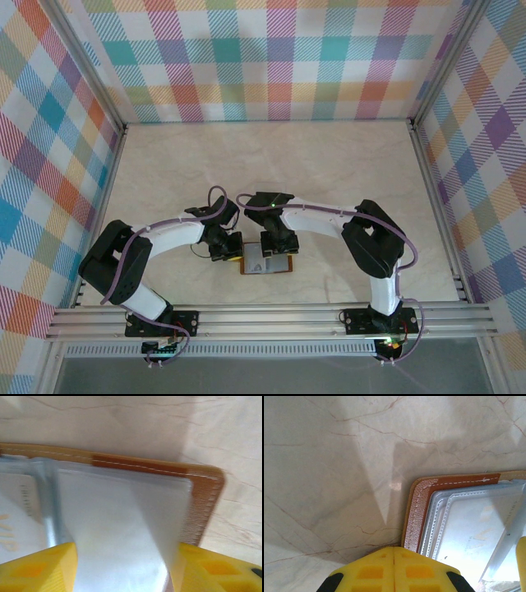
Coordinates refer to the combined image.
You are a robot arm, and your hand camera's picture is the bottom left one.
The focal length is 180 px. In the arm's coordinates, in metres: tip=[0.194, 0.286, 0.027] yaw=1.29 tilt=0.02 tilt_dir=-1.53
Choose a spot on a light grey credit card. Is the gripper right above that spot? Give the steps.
Light grey credit card: pixel (4, 510)
Spot straight below the gripper: (121, 550)
Gap right in the image ≈ -0.057 m
Gap up in the image ≈ 0.024 m
Image right, in the arm's axes = (cos(yaw), sin(yaw)) = (cos(1.29), sin(1.29)) = (0.277, 0.961)
Image up, in the arm's axes = (-sin(yaw), cos(yaw)) = (-0.961, 0.277)
Move = gap right * image right + gap up * image up = -0.057 * (0.277, 0.961) + 0.024 * (-0.961, 0.277) = (-0.039, -0.048) m
Goal = tip + move = (0.194, 0.286) + (-0.039, -0.048) = (0.155, 0.238) m
Length of the move = sqrt((-0.039)^2 + (-0.048)^2) = 0.062 m
Lined up (within 0.02 m)? 0.062 >= 0.02, so no
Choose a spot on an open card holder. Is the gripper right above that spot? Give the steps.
Open card holder: pixel (204, 494)
Spot straight below the gripper: (121, 550)
Gap right in the image ≈ 0.037 m
Gap up in the image ≈ 0.035 m
Image right, in the arm's axes = (cos(yaw), sin(yaw)) = (cos(1.29), sin(1.29)) = (0.277, 0.961)
Image up, in the arm's axes = (-sin(yaw), cos(yaw)) = (-0.961, 0.277)
Move = gap right * image right + gap up * image up = 0.037 * (0.277, 0.961) + 0.035 * (-0.961, 0.277) = (-0.023, 0.045) m
Goal = tip + move = (0.194, 0.286) + (-0.023, 0.045) = (0.171, 0.331) m
Length of the move = sqrt((-0.023)^2 + 0.045^2) = 0.051 m
Lined up (within 0.02 m)? 0.051 >= 0.02, so no
